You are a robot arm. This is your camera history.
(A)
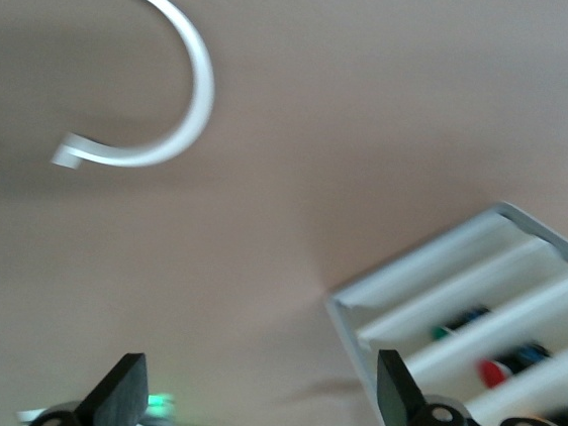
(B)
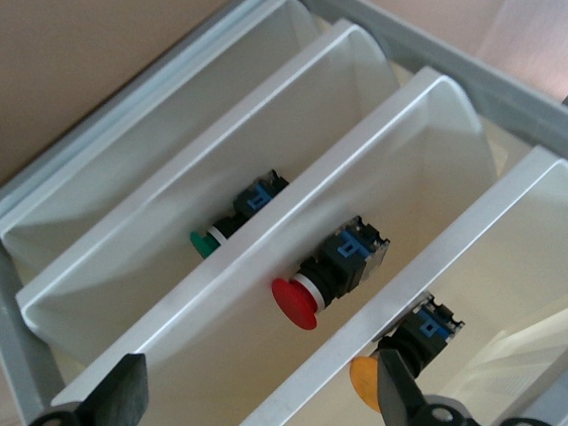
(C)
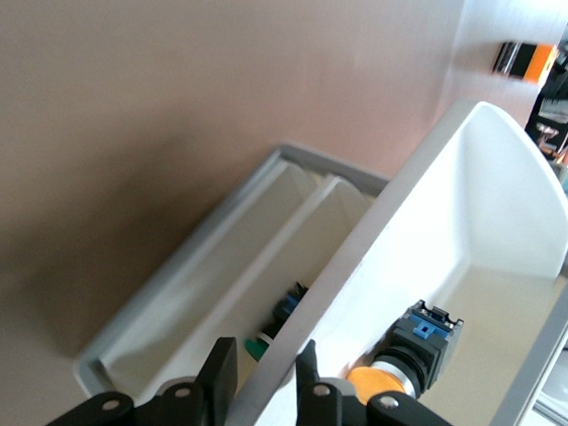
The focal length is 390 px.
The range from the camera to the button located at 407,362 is 22.3 centimetres.
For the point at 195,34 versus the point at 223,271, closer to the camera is the point at 195,34.
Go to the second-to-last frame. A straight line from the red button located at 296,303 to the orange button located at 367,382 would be 6.2 centimetres long.
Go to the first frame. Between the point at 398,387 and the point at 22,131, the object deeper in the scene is the point at 22,131.
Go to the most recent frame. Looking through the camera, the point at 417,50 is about 55.7 centimetres away.
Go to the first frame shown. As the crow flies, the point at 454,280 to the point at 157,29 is 41.8 centimetres.
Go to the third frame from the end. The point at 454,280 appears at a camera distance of 46.8 centimetres.
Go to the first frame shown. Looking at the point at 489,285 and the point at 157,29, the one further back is the point at 489,285.
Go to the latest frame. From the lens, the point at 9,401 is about 30.8 centimetres away.
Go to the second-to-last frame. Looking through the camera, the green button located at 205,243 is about 26.8 centimetres away.
